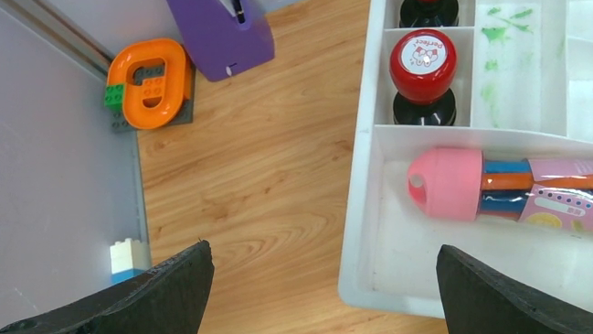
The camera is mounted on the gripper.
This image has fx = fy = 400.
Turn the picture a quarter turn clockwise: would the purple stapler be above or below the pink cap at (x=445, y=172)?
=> above
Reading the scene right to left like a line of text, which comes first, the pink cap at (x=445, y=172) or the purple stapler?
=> the pink cap
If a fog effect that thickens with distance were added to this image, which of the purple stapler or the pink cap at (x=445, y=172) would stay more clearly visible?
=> the pink cap
